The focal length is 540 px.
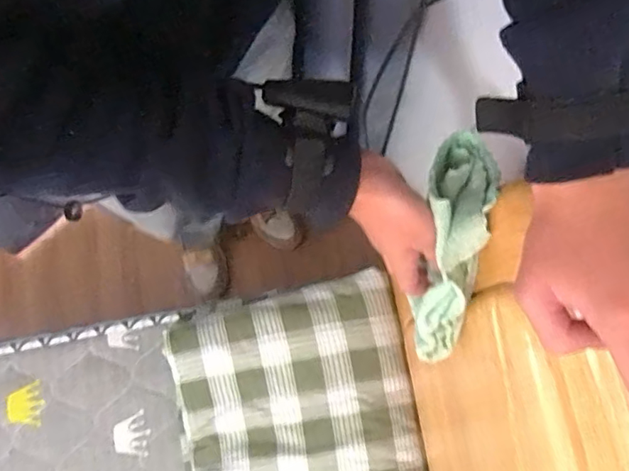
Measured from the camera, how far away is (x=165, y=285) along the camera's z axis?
137.7 cm

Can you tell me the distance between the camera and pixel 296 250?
1.382 meters

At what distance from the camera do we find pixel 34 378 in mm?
854

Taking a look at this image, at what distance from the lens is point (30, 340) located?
0.856 m

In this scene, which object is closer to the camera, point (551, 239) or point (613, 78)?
point (613, 78)

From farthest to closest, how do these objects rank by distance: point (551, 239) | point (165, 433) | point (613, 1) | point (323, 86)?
point (165, 433), point (323, 86), point (551, 239), point (613, 1)

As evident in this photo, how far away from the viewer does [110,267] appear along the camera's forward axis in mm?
1428

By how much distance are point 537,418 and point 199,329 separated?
493mm

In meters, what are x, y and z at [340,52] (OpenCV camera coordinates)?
(0.033, -0.235, 0.691)

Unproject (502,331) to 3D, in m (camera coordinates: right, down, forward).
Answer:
(0.139, 0.071, 0.400)

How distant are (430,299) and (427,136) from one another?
1.597ft

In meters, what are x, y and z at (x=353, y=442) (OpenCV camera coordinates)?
(0.051, 0.275, 0.712)

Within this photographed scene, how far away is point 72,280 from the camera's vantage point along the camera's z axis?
1.424 metres

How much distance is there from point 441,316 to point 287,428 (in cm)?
36.4

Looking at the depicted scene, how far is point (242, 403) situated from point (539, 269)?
536mm

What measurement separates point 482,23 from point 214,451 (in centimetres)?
62.8

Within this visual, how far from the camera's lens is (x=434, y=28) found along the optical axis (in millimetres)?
707

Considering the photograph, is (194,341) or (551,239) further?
(194,341)

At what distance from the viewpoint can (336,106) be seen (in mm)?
408

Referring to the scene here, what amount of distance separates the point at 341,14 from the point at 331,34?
28mm

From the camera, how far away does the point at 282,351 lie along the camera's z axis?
0.737 metres

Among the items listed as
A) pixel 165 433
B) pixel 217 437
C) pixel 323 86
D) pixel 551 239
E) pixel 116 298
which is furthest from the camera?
pixel 116 298

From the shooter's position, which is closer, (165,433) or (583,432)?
(583,432)
